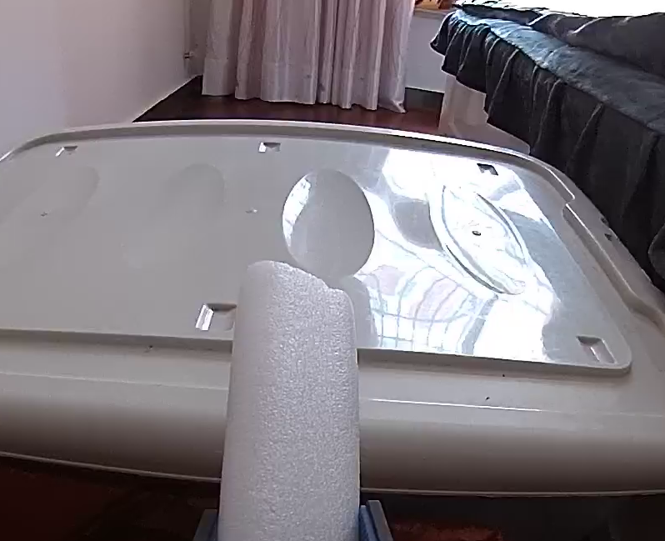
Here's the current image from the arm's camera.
How far is the point at (163, 219) from me, looking through this camera? Answer in cm. Answer: 37.5 cm
Taking the point at (601, 346) as the reference, how far behind it is the point at (226, 247) in depth? Answer in cm. Answer: 5.5 cm
camera to the point at (314, 476) distance pls
Answer in cm. Answer: 10.8 cm
